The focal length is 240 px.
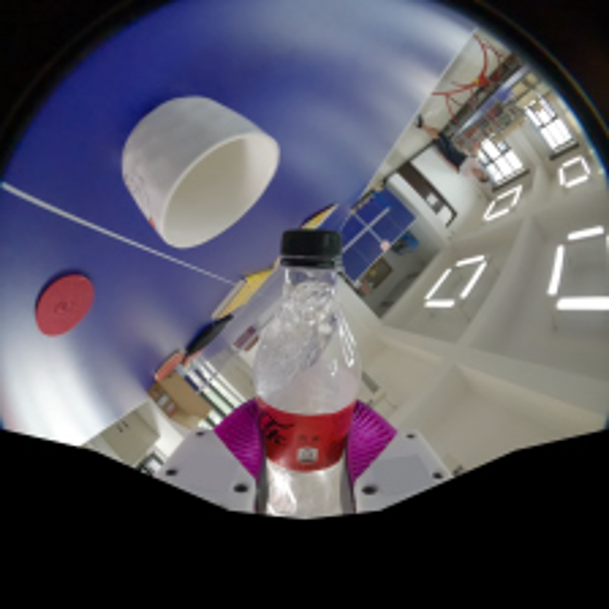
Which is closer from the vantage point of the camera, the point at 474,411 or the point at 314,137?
the point at 314,137

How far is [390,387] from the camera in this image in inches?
186.95

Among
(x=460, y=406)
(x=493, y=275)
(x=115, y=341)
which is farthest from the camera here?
(x=493, y=275)

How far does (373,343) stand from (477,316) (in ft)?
12.304

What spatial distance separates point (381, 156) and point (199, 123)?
0.873 m

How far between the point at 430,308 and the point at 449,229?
3242 millimetres

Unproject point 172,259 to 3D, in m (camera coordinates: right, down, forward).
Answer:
(-0.195, -0.065, 0.309)

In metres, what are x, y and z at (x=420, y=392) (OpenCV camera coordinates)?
(1.655, 1.280, 2.958)

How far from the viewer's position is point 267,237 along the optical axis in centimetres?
61.2

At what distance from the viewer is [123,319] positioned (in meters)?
0.291

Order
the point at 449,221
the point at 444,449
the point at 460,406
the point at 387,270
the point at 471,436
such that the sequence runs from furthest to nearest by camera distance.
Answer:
the point at 387,270 → the point at 449,221 → the point at 460,406 → the point at 444,449 → the point at 471,436

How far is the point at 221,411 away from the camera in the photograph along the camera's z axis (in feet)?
15.625

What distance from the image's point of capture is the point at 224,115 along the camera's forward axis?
109mm

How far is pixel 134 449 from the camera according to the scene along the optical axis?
6.231 ft

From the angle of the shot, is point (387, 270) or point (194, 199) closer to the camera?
point (194, 199)

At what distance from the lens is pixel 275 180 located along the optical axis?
0.370 meters

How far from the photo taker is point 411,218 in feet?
21.432

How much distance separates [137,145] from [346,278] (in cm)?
683.1

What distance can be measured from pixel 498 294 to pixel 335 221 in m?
3.427

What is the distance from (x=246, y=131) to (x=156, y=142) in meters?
0.063

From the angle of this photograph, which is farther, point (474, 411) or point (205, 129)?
point (474, 411)

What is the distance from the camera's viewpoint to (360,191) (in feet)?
3.543

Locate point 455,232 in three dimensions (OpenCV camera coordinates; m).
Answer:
(5.275, -2.498, 6.838)
